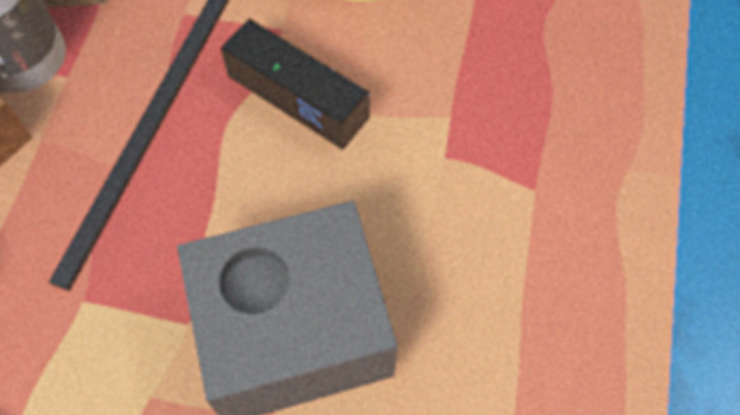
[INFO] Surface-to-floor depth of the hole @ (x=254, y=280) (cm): 1.0 cm
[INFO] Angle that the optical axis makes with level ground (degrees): 66 deg
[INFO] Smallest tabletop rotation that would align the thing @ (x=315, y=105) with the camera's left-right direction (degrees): 36 deg
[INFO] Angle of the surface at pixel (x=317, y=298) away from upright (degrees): 90 deg
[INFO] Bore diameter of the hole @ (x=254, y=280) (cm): 2.7 cm
